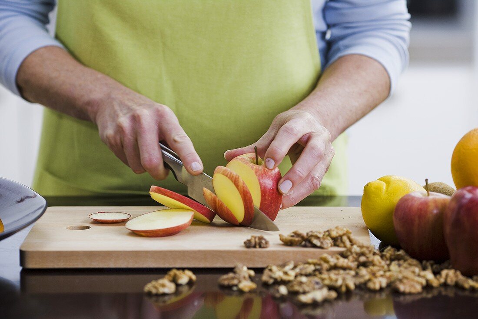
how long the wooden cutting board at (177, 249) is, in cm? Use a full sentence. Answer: The physical length of the wooden cutting board at (177, 249) comes to roughly 36.5 cm.
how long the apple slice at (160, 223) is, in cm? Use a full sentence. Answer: The physical length of the apple slice at (160, 223) comes to roughly 7.4 cm.
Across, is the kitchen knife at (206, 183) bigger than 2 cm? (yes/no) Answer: yes
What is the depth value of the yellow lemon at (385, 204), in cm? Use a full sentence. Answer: The yellow lemon at (385, 204) has a depth from the camera of 92.6 cm.
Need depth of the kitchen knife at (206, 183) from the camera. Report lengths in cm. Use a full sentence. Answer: The camera sees the kitchen knife at (206, 183) at a depth of 101.2 cm.
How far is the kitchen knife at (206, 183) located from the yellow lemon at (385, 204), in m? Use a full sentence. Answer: As the crow flies, the kitchen knife at (206, 183) to the yellow lemon at (385, 204) is 0.218 m.
